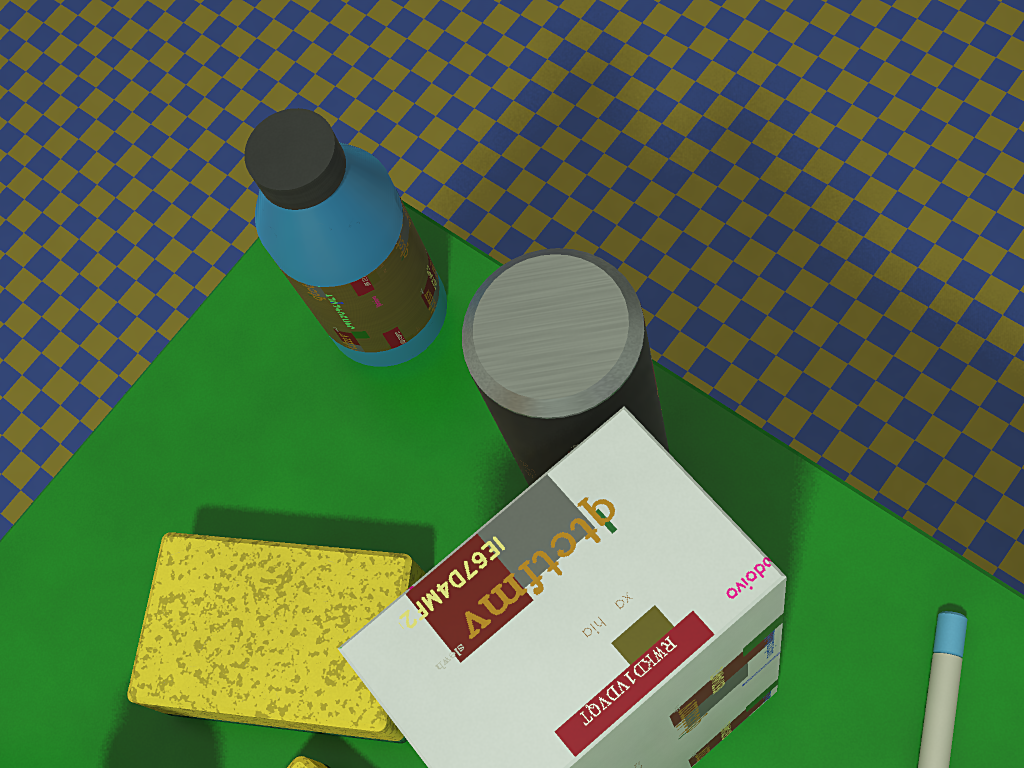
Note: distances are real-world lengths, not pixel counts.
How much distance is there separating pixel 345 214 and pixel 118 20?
149.5 cm

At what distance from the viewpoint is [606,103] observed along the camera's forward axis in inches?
64.68

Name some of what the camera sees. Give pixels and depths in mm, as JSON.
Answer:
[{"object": "can", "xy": [559, 354], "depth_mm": 389}, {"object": "sponge", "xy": [265, 633], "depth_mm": 475}]

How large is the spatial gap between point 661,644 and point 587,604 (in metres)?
0.020

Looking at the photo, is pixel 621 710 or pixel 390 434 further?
pixel 390 434

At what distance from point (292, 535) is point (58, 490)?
0.101 meters

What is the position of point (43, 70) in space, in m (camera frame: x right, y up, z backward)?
(-0.613, 0.410, -1.802)

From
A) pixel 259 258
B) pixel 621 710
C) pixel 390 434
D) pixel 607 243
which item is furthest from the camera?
pixel 607 243

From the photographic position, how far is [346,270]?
468mm

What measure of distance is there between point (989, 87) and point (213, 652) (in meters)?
1.339

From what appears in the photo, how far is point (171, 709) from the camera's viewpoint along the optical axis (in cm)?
48.2

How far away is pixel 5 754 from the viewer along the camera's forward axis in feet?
1.685

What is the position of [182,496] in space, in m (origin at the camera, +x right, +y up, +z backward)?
(-0.129, -0.044, -0.540)

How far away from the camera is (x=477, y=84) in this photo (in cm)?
168.3

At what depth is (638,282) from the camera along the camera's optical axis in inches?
61.09

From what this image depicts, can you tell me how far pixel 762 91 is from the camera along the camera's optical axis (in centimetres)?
161.4

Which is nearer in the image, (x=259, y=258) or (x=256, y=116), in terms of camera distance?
(x=259, y=258)

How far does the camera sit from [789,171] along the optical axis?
1571 millimetres
